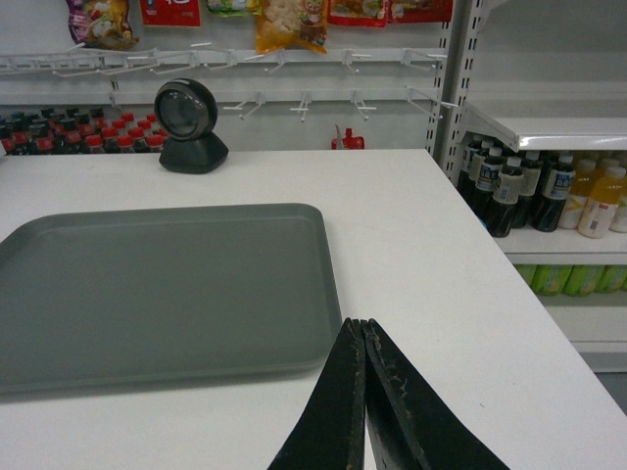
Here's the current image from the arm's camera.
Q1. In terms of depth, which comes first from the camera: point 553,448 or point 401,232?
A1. point 553,448

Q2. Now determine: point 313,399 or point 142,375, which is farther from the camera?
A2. point 142,375

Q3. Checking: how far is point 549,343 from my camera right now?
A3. 322 mm

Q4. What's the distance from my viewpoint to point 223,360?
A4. 305 mm

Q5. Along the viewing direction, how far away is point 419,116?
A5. 1158 mm

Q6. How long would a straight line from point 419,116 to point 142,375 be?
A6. 1079 mm

